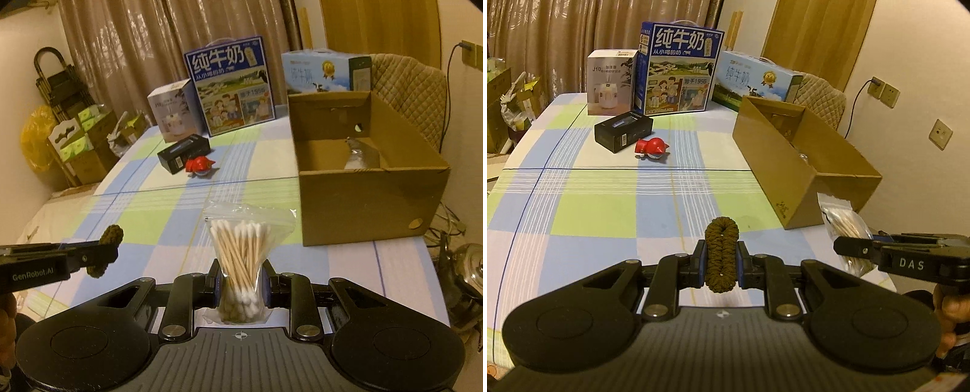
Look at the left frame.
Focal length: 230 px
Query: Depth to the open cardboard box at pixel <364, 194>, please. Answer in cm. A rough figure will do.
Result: It's about 25 cm away.
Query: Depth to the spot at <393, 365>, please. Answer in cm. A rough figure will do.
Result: It's about 3 cm away.
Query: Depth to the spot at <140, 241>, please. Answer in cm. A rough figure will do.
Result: It's about 42 cm away.
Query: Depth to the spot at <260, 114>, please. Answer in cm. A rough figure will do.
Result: It's about 70 cm away.
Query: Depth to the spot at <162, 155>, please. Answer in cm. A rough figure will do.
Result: It's about 59 cm away.
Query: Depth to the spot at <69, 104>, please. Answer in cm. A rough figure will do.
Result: It's about 148 cm away.
